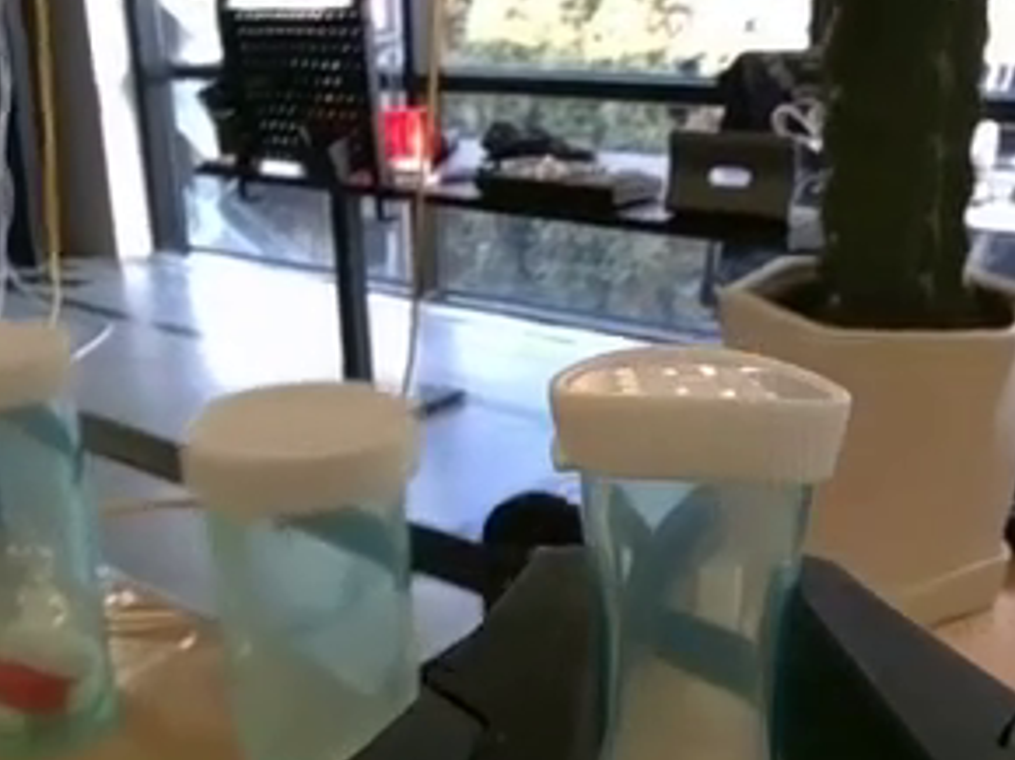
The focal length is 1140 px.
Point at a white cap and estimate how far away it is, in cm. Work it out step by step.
Position in the image: (677, 411)
Endpoints: (554, 410), (844, 417)
Span in the image = √((844 − 554)² + (417 − 410)²) = 290 px
Actual span ≈ 2.4 cm
Depth = focal length × actual span ÷ span in the image = 1140 × 2.4 ÷ 290 = 9.4 cm
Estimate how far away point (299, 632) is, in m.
0.132
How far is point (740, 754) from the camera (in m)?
0.097
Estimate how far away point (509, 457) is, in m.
2.992
